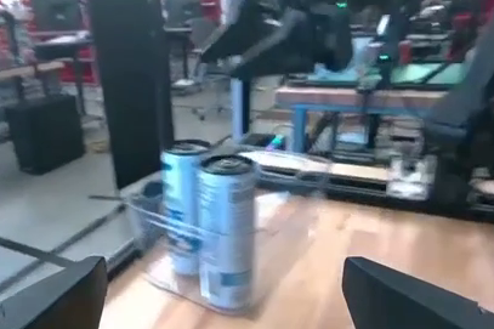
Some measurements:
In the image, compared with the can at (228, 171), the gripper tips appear lower.
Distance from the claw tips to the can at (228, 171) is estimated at 10.3 inches.
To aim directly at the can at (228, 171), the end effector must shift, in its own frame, down.
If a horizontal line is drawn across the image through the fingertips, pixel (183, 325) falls below it.
